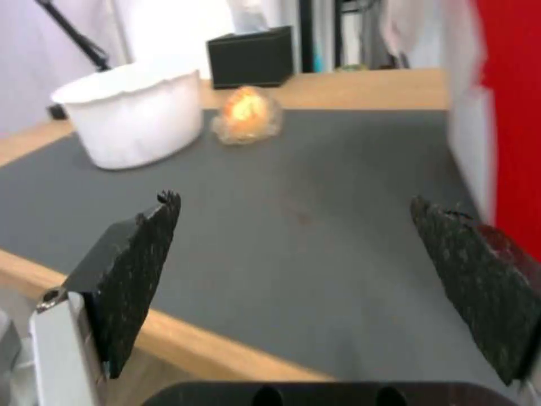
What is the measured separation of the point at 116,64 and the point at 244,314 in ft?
3.265

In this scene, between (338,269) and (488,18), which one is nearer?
(488,18)

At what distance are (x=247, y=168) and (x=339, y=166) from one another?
4.99 inches

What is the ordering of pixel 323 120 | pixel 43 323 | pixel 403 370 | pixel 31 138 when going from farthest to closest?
pixel 31 138 > pixel 323 120 > pixel 403 370 > pixel 43 323

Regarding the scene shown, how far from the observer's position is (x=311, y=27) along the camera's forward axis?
84.5 centimetres

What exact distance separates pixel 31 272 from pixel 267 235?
0.857 ft

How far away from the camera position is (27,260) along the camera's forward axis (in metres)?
0.315

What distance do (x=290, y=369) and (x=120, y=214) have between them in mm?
274

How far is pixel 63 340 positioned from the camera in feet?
0.201

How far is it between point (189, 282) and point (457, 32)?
0.261m

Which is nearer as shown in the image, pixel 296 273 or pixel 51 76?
pixel 296 273

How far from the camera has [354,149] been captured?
388 millimetres

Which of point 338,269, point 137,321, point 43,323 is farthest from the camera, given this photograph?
point 338,269

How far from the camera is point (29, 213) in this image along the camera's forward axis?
387 mm

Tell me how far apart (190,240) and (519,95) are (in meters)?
0.276

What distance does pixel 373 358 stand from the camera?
18.4 cm

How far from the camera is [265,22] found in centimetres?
67.5

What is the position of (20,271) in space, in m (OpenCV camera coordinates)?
(-0.278, 0.057, 0.301)

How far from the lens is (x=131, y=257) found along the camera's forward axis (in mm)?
86

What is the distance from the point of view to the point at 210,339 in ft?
0.691

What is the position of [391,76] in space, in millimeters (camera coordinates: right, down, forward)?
(274, -216, 625)

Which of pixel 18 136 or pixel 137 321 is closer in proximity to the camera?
pixel 137 321

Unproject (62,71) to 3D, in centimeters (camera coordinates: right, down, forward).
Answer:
(-81.2, -38.3, 105.8)
